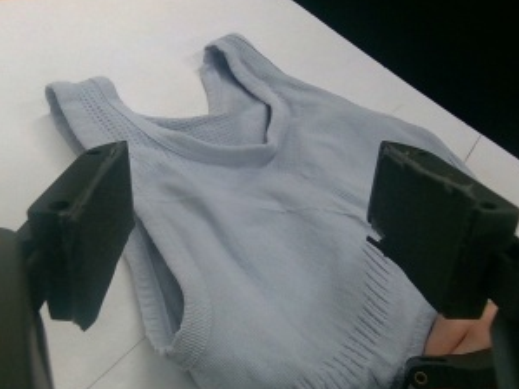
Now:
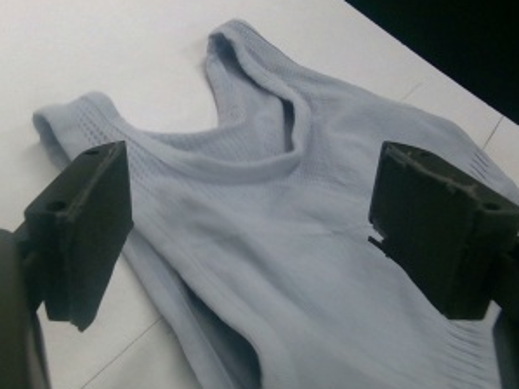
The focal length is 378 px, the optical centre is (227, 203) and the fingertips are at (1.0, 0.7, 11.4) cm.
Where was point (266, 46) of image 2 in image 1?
[258, 57]
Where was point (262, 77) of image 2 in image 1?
[252, 84]
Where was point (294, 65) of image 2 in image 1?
[281, 74]
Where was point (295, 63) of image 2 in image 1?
[283, 72]
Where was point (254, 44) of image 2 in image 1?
[247, 55]
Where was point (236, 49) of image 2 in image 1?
[229, 59]
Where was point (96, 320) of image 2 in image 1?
[98, 320]
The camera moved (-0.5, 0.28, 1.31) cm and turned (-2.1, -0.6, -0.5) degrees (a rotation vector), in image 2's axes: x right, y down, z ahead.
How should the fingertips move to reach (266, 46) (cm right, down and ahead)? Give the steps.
Match in image 1: (258, 57)
Lens distortion: small
Without the rotation = (258, 57) rotated by (2.1, 0.6, 0.5) degrees = (264, 41)
Disparity in y = 41 - 46 = -5 px, too small to triangulate
Depth ≈ 33.5 cm
Right of the camera = (x - centre x) × depth / focal length = (266 - 227) × 33.5 / 378 = 3.5 cm
Down from the camera = (y - centre y) × depth / focal length = (46 - 203) × 33.5 / 378 = -13.9 cm
Offset = (right, down, depth) - fingertips = (3.5, -13.9, 33.5) - (1.0, 0.7, 11.4) = (2.5, -14.6, 22.1) cm
Between the fingers? no
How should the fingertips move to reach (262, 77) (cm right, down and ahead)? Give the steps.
Match in image 1: (252, 84)
Lens distortion: small
Without the rotation = (252, 84) rotated by (2.1, 0.6, 0.5) degrees = (257, 69)
Disparity in y = 69 - 77 = -8 px, too small to triangulate
Depth ≈ 31.4 cm
Right of the camera = (x - centre x) × depth / focal length = (262 - 227) × 31.4 / 378 = 2.9 cm
Down from the camera = (y - centre y) × depth / focal length = (77 - 203) × 31.4 / 378 = -10.5 cm
Offset = (right, down, depth) - fingertips = (2.9, -10.5, 31.4) - (1.0, 0.7, 11.4) = (1.9, -11.2, 20.0) cm
Between the fingers? no
